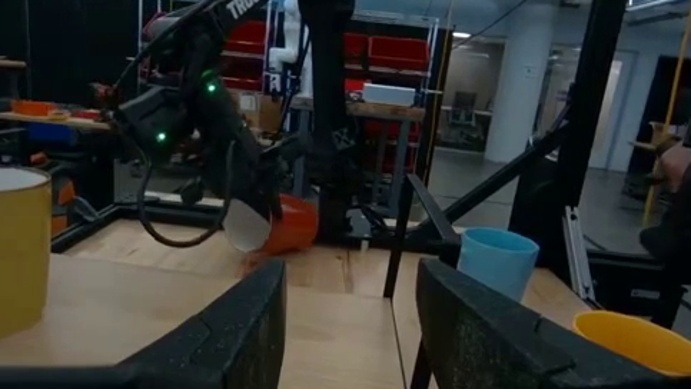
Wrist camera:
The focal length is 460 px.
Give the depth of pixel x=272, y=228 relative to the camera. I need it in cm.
62.7

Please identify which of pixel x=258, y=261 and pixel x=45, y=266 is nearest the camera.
pixel x=45, y=266

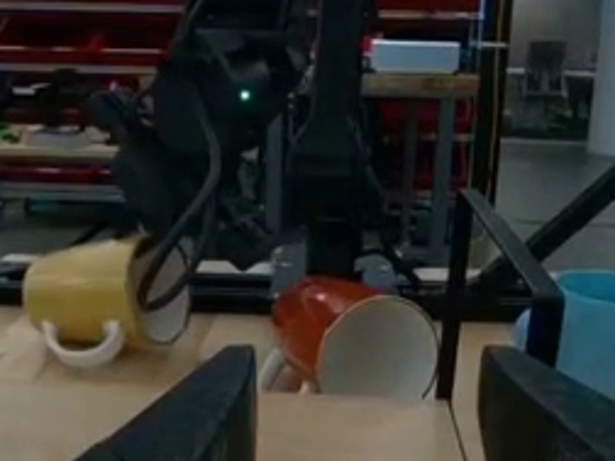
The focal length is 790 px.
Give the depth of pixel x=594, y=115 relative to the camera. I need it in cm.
457.9

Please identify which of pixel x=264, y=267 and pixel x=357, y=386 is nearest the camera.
pixel x=357, y=386

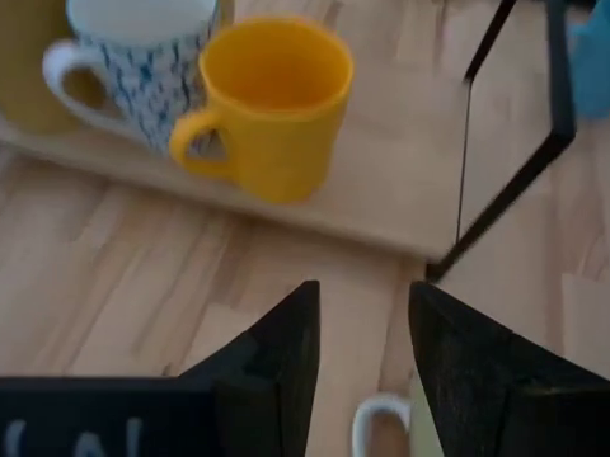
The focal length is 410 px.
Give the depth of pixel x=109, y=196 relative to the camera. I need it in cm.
35.9

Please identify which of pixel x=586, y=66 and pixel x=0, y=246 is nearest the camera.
pixel x=0, y=246

